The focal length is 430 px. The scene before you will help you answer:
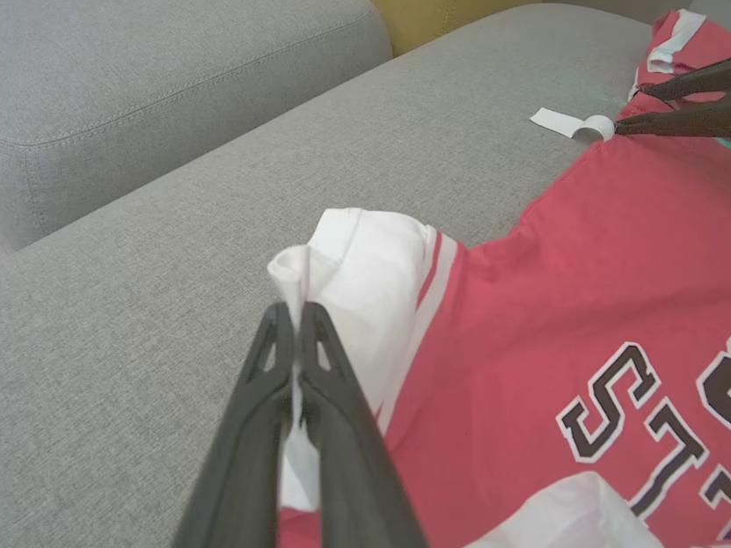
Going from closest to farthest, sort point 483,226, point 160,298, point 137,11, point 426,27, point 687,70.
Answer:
point 160,298
point 483,226
point 687,70
point 137,11
point 426,27

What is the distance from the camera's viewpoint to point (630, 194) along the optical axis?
11.69 inches

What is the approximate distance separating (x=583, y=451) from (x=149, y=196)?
29.4 centimetres

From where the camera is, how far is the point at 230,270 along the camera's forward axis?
0.233 metres

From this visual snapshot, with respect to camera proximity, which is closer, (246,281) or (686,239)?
(246,281)

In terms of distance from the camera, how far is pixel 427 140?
32.6cm

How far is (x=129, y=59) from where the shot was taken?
0.425 m

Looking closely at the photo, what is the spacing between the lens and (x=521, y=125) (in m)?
0.347

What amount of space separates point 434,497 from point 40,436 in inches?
6.67

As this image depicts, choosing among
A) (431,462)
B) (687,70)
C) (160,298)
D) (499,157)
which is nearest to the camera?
(431,462)

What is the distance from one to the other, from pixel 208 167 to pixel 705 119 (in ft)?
1.094

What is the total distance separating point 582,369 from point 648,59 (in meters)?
0.304

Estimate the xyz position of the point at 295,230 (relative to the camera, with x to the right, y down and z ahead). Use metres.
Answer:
(-0.042, -0.026, 0.255)

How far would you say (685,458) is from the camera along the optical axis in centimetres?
19.8

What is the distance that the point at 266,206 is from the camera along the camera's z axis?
10.68 inches

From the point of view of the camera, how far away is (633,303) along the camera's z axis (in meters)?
0.239

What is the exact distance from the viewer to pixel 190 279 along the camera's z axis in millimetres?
227

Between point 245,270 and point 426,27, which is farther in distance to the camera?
point 426,27

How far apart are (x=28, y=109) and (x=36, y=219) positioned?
10.9cm

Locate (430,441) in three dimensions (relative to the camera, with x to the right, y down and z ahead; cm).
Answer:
(2.7, 7.0, 18.6)

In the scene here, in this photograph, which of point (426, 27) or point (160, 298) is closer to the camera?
point (160, 298)

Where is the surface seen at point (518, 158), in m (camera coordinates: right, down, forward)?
(0.104, -0.079, 0.316)

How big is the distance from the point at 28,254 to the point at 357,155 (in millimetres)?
232
